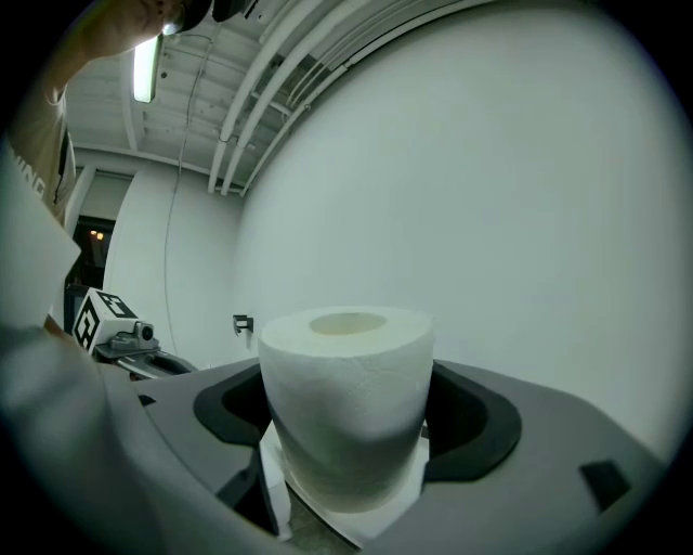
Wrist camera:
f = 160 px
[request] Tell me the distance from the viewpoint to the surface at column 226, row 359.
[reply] about 1443 mm
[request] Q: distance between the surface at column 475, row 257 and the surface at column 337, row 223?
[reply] about 366 mm
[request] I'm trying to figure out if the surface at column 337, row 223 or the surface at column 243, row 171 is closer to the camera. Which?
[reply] the surface at column 337, row 223
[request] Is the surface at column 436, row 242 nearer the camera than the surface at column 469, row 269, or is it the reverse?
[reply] the surface at column 469, row 269
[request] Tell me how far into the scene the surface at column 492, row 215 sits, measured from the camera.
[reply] about 214 mm
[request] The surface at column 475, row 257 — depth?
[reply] about 230 mm
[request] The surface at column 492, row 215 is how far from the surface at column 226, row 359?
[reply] about 2231 mm
